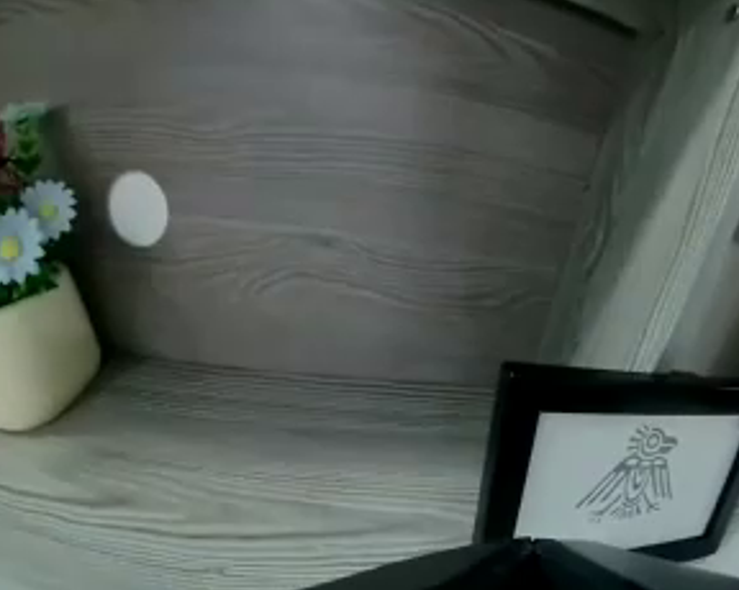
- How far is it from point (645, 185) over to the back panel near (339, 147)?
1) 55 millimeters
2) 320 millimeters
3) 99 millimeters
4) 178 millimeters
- 4
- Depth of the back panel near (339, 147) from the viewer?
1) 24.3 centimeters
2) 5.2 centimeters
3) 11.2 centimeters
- 1
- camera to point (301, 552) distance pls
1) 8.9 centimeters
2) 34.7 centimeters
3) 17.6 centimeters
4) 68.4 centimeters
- 3
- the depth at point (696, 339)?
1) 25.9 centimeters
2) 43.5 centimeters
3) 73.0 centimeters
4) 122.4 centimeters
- 1
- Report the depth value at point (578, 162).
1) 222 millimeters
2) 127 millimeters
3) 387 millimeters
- 1
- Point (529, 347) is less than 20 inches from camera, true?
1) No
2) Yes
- 2
